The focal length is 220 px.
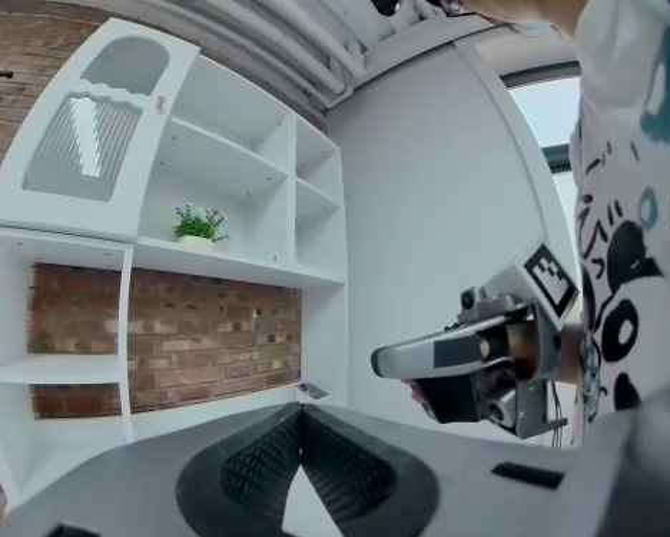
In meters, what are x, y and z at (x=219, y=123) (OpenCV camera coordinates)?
(-0.442, -0.610, 0.735)

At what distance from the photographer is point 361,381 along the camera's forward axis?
1050 mm

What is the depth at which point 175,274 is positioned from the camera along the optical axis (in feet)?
1.959

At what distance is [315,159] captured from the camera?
1029 mm

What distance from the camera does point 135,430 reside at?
0.333m

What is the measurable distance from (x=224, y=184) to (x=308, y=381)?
867 mm

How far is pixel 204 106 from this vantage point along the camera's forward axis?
635 millimetres

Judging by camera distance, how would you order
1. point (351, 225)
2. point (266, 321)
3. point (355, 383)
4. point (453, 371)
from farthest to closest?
point (351, 225) → point (355, 383) → point (266, 321) → point (453, 371)

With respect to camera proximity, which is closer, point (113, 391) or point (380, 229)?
point (113, 391)

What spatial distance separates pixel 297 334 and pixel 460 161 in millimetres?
1151

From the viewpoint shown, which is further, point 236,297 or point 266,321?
point 266,321

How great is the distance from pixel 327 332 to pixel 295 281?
257mm

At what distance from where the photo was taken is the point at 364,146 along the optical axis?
1.315 m

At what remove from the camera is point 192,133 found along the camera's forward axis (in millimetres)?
444

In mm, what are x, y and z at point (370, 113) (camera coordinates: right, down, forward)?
(262, -1040, 1338)

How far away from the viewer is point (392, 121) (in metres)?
1.224

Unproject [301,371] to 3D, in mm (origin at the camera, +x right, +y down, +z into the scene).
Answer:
(-143, 466, 898)

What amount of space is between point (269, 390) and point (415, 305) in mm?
733

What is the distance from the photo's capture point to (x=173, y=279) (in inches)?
23.30

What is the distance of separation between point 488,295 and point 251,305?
2.650ft

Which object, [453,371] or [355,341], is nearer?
[453,371]

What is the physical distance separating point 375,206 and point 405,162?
0.960 feet

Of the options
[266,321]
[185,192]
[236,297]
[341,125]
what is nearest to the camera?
[185,192]
